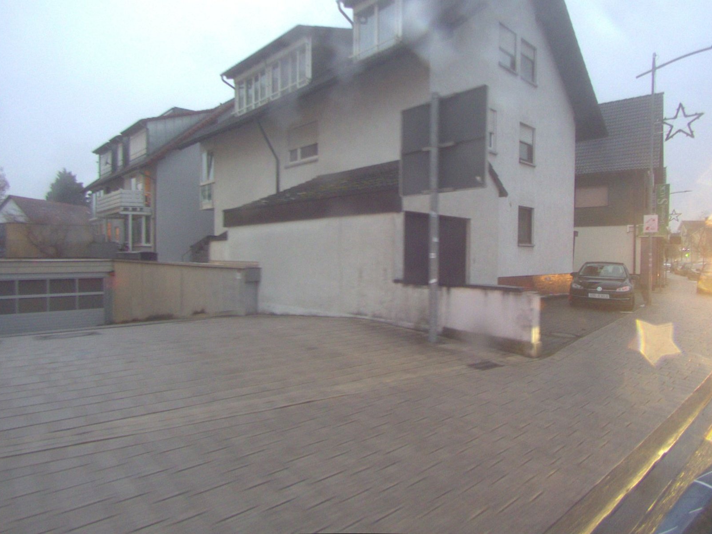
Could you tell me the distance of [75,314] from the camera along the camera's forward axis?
19.7 m

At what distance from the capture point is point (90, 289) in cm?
2370

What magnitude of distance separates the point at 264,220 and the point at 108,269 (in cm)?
1276

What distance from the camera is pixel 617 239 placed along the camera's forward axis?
81.1ft

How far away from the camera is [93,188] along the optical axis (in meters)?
33.1

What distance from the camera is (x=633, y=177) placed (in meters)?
24.1

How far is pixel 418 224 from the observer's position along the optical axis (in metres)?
9.13

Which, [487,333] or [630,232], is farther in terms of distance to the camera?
[630,232]

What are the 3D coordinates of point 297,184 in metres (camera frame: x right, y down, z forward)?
(-1.90, -2.56, 14.19)

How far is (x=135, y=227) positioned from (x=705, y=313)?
2712 cm

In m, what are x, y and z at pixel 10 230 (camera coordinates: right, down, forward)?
(-17.52, -1.80, 22.28)

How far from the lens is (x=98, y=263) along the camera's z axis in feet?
65.7

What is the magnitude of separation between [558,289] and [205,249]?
13.3 metres

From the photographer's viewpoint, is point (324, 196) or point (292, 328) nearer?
point (292, 328)

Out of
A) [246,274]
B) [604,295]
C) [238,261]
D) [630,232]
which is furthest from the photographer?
[630,232]

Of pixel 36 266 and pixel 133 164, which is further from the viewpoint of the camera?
pixel 133 164

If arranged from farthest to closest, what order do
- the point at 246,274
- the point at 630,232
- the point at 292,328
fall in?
the point at 630,232 → the point at 246,274 → the point at 292,328

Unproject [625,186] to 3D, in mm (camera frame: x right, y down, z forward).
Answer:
(14884, -4269, 24437)

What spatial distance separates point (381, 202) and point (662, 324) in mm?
7370

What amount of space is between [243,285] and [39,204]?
65.0m

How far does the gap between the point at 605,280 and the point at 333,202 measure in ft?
29.6

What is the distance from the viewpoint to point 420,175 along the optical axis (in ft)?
25.1

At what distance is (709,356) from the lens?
732 centimetres
